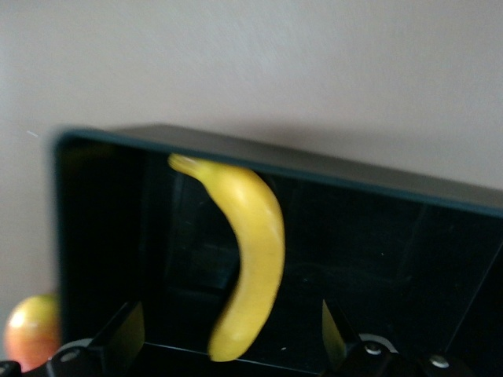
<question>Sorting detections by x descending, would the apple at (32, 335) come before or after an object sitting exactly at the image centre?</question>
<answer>after</answer>
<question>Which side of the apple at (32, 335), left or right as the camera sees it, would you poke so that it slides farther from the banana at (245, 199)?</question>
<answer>right</answer>
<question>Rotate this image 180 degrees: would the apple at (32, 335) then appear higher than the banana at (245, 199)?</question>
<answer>yes</answer>
